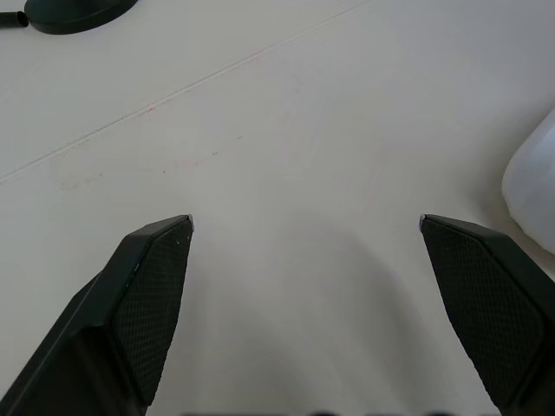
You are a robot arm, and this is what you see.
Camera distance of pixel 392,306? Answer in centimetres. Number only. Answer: 12
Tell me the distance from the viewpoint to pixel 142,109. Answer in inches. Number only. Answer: 9
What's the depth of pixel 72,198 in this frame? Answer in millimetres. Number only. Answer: 181
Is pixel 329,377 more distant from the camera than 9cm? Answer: Yep
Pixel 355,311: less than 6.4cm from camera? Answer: Nope
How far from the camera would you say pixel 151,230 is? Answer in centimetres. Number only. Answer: 8
